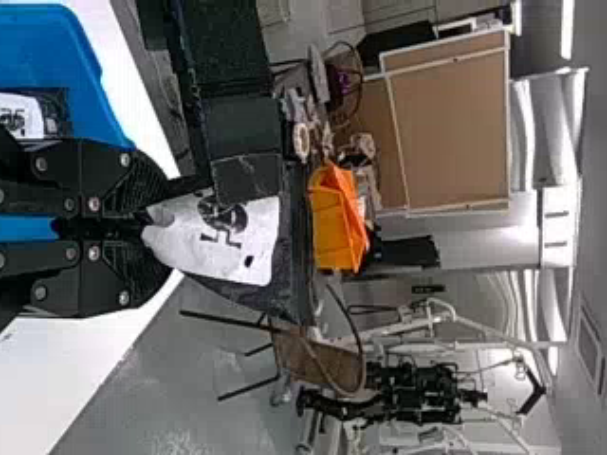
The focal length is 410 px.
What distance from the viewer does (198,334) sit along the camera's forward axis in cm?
212.2

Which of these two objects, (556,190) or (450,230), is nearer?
(556,190)

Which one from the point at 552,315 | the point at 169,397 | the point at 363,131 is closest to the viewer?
the point at 169,397

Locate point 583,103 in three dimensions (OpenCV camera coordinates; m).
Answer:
(2.490, -1.109, 3.630)

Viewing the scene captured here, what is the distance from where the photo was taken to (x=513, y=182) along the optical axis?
4.063 metres

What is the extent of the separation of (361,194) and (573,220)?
3460 millimetres

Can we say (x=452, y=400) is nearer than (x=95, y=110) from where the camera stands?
No

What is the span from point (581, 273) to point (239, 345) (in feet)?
13.020

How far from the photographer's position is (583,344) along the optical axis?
4.592 meters

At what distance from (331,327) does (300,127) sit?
9.711 feet

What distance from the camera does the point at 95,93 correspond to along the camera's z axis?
475 millimetres

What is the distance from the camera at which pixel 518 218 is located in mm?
4598

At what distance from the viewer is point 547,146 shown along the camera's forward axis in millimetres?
3842

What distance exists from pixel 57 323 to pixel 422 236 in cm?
500.6

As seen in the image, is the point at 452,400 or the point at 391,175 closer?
the point at 452,400

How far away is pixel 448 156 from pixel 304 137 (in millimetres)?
2504

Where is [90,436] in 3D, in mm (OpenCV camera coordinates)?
(-757, 744, 1450)

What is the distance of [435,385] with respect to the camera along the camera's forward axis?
281.4 cm

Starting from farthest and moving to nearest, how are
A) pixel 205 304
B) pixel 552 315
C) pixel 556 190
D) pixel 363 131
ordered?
pixel 552 315
pixel 556 190
pixel 363 131
pixel 205 304

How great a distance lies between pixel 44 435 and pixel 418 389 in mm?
2795

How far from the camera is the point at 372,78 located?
3338 millimetres

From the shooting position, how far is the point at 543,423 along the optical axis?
221.83 inches

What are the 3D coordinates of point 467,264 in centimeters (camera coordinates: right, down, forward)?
(198.6, 44.8, 498.1)
